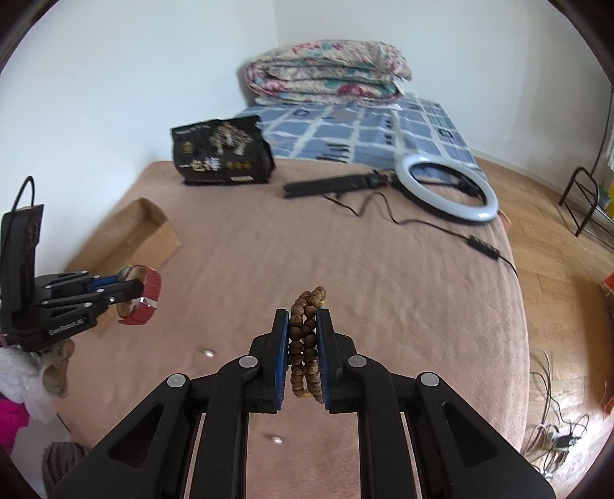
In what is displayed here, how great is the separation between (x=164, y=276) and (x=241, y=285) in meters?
0.146

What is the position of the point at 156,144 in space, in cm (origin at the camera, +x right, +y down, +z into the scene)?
(-48.8, -37.4, 62.0)

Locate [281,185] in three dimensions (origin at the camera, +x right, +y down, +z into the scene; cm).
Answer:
(-4.2, -14.5, 47.6)

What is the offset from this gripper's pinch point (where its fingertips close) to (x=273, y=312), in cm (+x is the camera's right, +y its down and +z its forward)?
(-3.7, 3.6, 16.6)

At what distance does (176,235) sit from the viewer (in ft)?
1.213

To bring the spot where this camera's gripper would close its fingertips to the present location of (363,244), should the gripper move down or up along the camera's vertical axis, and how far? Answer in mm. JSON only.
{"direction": "up", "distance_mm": 54}

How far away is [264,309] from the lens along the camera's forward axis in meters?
0.299

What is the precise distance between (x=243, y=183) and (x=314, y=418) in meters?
0.457

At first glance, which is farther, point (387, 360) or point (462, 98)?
point (462, 98)

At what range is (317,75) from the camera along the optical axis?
0.814 metres

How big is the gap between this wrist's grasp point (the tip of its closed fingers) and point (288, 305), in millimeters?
174

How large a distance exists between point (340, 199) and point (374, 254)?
5.52 inches

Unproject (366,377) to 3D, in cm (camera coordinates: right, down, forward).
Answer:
(2.0, 3.8, 6.4)

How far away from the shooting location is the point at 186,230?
41.5cm

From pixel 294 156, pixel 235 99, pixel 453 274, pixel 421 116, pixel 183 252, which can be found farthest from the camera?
pixel 235 99

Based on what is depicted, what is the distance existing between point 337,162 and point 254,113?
2.072 ft

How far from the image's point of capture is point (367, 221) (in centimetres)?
38.6

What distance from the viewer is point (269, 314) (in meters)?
0.294

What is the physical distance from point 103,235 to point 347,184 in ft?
1.701

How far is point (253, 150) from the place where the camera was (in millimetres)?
432

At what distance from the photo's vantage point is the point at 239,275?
0.337 meters

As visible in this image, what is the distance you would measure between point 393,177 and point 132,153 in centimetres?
73.4

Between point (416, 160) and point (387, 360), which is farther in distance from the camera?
point (416, 160)

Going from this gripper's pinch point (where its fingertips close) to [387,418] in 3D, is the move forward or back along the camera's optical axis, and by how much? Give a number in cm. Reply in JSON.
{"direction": "back", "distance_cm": 8.2}

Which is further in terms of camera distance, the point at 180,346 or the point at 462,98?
the point at 462,98

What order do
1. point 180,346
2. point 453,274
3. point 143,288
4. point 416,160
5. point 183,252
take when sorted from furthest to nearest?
point 416,160, point 183,252, point 453,274, point 180,346, point 143,288

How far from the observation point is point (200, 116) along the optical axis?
2.498 ft
